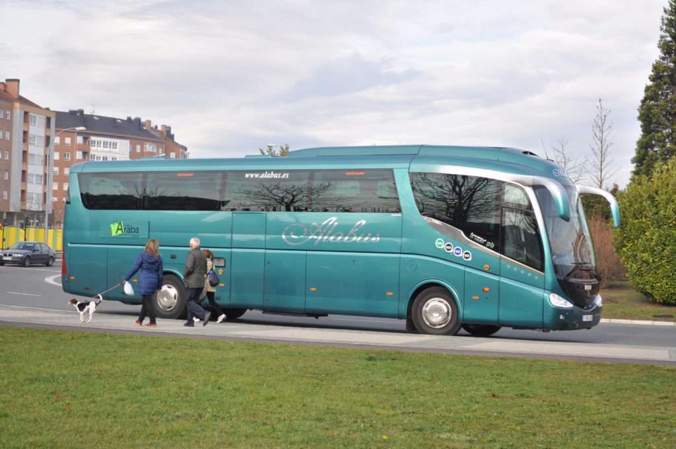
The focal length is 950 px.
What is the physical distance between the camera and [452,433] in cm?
739

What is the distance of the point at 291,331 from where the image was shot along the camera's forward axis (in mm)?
17281

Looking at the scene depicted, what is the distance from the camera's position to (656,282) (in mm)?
27984

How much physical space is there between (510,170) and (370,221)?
9.36ft

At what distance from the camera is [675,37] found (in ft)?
201

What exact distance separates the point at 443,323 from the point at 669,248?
12.8 m

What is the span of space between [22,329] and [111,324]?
2.60 meters

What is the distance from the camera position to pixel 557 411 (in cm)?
857

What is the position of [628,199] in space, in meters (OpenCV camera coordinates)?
(8.95, -0.76, 29.33)

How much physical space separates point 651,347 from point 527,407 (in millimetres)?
7850

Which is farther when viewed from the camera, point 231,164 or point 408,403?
point 231,164

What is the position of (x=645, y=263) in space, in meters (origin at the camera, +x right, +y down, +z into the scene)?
(9.15, 1.15, 28.25)

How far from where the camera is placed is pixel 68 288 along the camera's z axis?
70.4ft

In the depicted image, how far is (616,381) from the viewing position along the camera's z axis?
35.1 feet

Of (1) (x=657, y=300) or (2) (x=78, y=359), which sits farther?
(1) (x=657, y=300)

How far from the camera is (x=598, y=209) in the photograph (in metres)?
38.0

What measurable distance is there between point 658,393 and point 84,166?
1533cm

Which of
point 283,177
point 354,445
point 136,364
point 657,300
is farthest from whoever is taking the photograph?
point 657,300

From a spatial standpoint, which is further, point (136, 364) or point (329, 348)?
point (329, 348)

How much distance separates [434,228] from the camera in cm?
1748

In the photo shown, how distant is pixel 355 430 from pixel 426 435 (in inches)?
21.8

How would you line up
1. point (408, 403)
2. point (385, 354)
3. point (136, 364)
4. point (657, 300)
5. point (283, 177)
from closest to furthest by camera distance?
point (408, 403)
point (136, 364)
point (385, 354)
point (283, 177)
point (657, 300)

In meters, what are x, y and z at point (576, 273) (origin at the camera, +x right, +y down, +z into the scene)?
(4.24, 0.86, 16.88)
